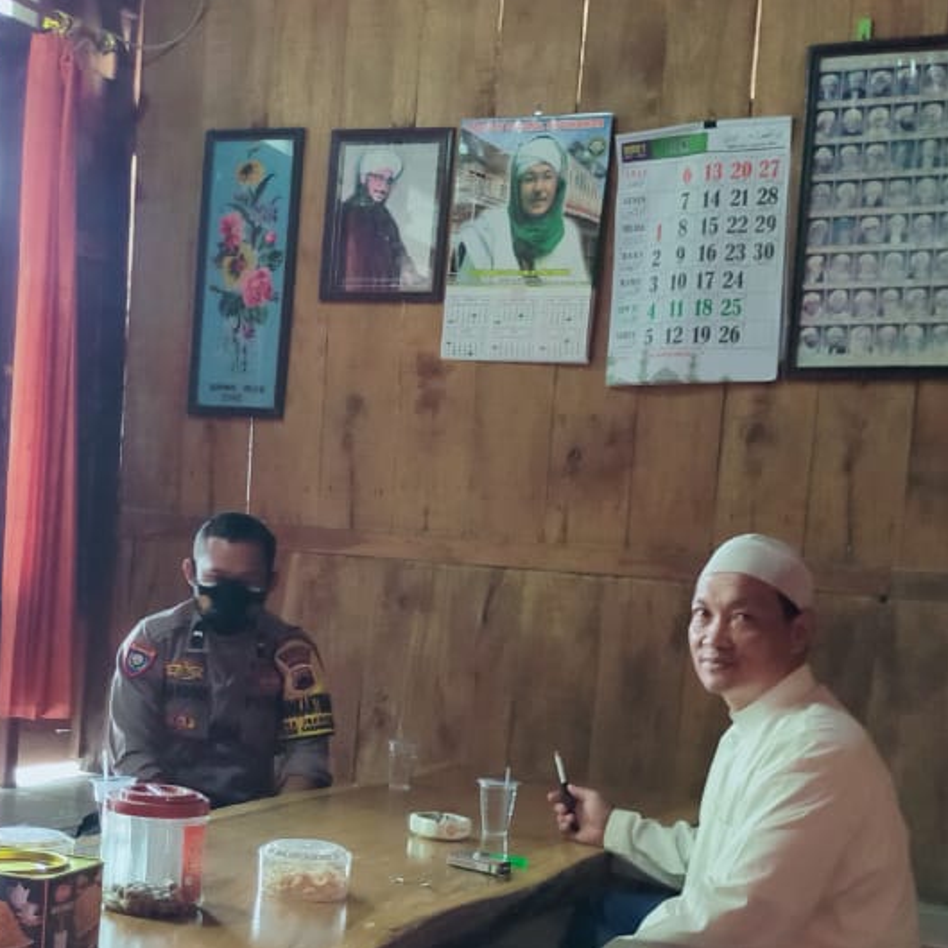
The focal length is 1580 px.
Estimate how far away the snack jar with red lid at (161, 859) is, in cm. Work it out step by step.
Edges: (156, 782), (156, 920)
Actual size: about 17.8 cm
Apparent size = 920 - 782 = 138 px
Depth = focal length * actual size / apparent size = 1580 * 17.8 / 138 = 203.8 cm
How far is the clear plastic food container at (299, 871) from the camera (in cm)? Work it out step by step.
Edges: (257, 870), (351, 870)
Actual size: about 13.3 cm
Apparent size = 351 - 257 = 94 px
Depth = focal length * actual size / apparent size = 1580 * 13.3 / 94 = 223.6 cm
